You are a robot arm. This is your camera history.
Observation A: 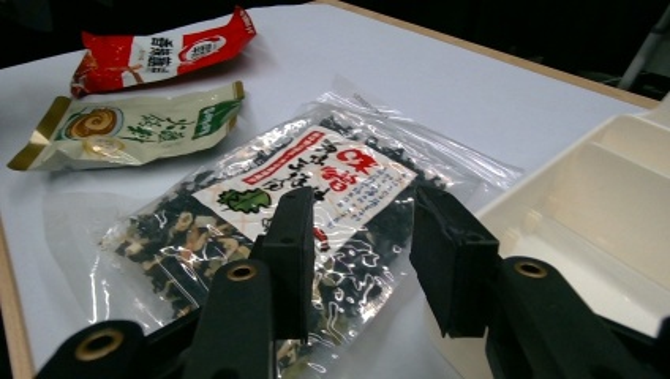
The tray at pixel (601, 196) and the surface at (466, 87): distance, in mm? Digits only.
211

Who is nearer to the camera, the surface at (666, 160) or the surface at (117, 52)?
surface at (666, 160)

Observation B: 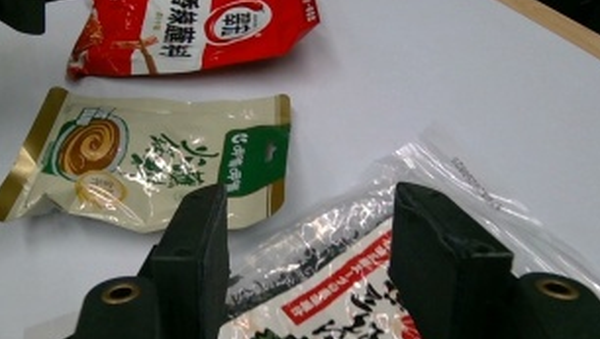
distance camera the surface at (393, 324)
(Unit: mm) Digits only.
200

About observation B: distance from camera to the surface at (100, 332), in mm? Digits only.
56

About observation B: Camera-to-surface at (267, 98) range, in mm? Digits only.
329

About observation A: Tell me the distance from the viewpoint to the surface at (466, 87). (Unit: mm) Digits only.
378

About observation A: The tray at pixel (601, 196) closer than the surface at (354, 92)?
yes

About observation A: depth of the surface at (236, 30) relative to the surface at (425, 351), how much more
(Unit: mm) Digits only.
286

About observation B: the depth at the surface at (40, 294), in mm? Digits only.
222

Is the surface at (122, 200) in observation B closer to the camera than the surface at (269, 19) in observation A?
yes

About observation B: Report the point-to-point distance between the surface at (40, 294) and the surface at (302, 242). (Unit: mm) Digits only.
148

